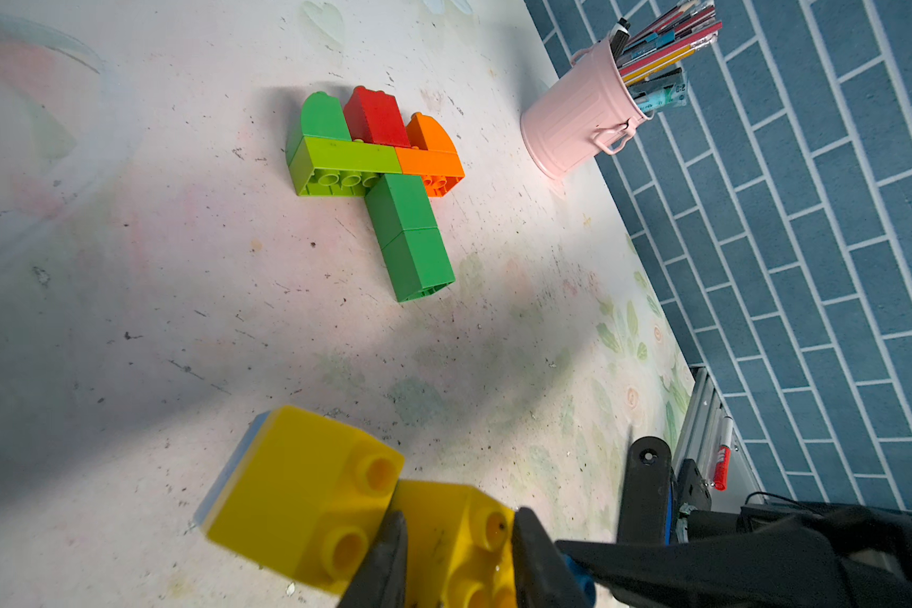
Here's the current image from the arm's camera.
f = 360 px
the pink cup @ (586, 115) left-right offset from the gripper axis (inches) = right by 5.4
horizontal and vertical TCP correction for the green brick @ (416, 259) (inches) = left by 1.2, up by 0.4
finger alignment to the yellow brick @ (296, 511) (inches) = left by 1.3, up by 0.8
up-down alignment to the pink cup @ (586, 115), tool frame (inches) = up by 3.6
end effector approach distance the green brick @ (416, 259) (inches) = 6.6
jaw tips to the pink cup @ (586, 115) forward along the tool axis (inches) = 14.6
